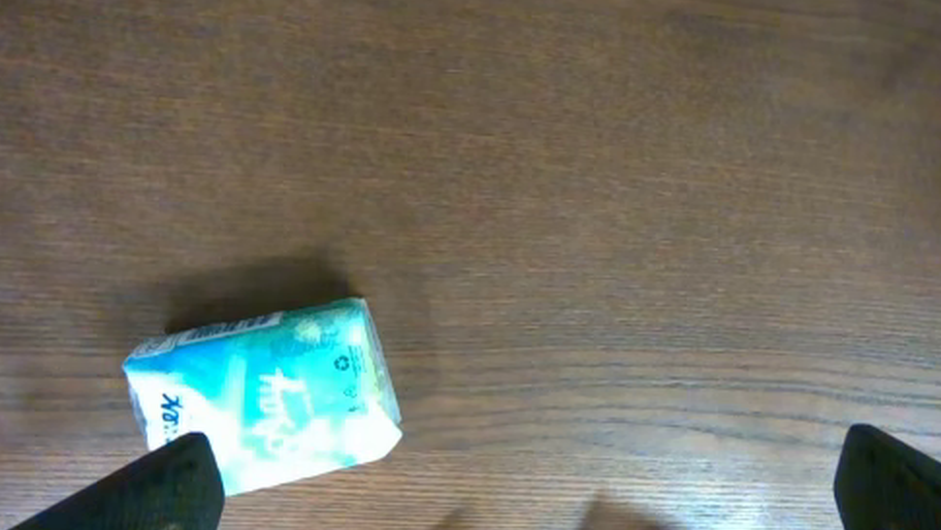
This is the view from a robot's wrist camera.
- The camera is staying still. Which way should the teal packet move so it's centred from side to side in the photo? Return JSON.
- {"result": "right"}
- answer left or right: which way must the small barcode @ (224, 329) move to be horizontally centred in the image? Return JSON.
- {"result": "right"}
